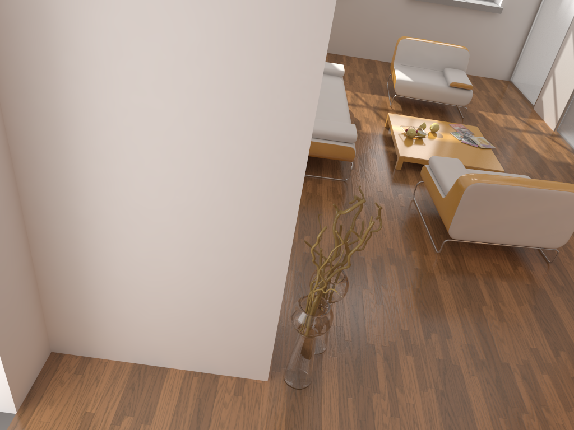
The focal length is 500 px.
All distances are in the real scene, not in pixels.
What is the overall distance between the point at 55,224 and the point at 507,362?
2545mm

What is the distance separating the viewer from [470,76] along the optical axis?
24.5 ft

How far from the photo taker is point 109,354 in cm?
254

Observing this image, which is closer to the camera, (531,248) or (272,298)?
(272,298)

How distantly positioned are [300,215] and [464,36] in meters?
4.93

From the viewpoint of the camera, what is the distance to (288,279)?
3243mm

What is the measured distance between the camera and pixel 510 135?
5.78 metres

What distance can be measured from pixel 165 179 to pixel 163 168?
0.05 metres

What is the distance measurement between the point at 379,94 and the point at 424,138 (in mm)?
1503

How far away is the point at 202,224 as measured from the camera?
2.03 m

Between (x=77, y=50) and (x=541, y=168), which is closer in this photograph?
(x=77, y=50)

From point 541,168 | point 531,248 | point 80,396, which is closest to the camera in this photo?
point 80,396

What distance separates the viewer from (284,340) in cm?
282

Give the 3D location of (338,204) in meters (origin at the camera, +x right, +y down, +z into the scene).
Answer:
(0.42, -0.09, 4.07)

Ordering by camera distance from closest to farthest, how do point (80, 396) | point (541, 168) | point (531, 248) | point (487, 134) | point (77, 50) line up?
point (77, 50), point (80, 396), point (531, 248), point (541, 168), point (487, 134)

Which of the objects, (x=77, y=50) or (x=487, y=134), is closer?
(x=77, y=50)

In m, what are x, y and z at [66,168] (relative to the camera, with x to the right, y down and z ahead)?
(-0.85, -0.18, 1.92)

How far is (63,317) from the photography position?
7.87 feet

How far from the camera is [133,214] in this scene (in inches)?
79.7

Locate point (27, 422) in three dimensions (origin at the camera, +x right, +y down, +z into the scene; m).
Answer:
(-1.17, 0.93, 2.23)

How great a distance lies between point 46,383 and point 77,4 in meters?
1.77

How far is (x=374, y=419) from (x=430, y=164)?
7.33ft

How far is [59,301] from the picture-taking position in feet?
7.67
